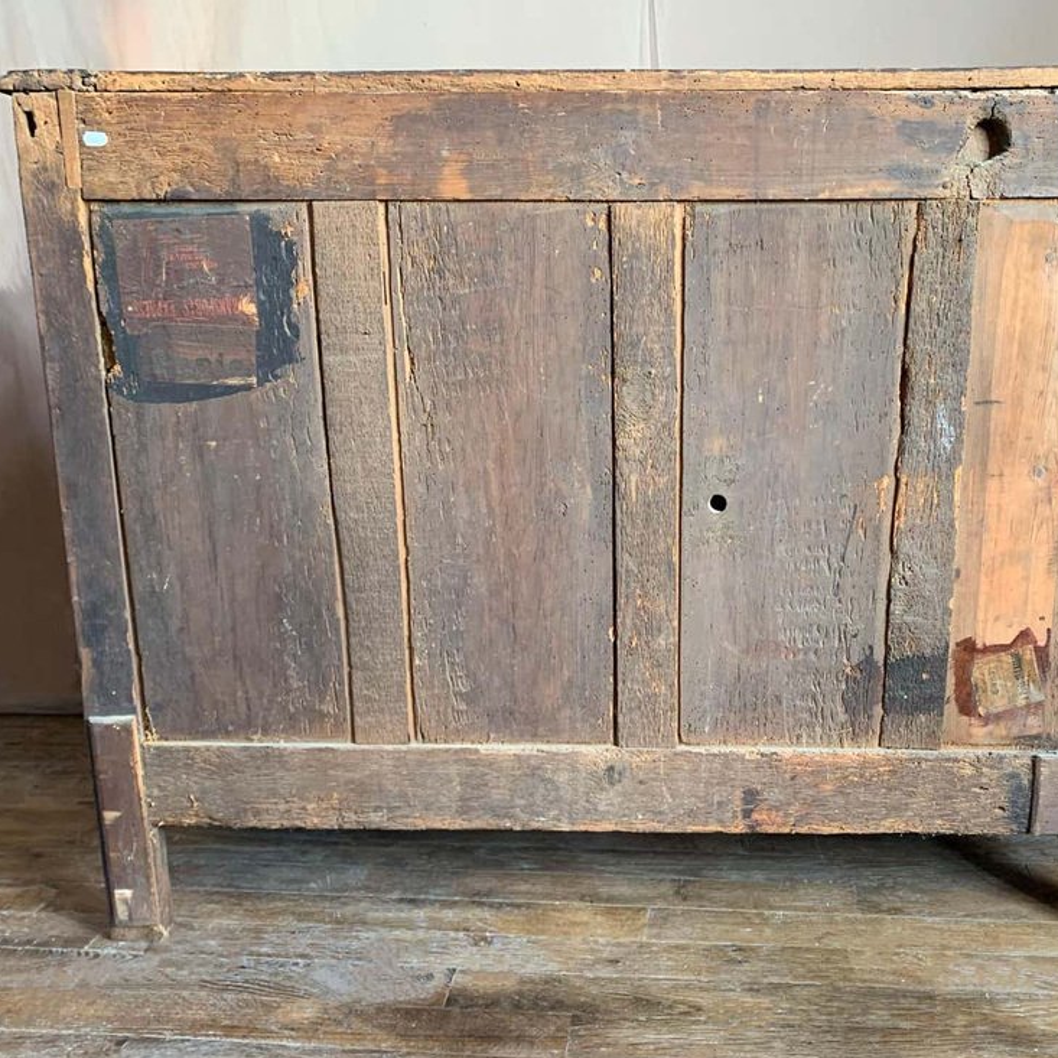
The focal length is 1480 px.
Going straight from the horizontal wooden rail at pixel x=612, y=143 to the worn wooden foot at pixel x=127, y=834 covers 0.9 m.
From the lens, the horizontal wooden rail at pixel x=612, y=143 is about 1.5 m away.
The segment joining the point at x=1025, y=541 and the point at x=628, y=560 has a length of 0.4 m.
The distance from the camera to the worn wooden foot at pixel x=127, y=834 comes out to 1.6 m.
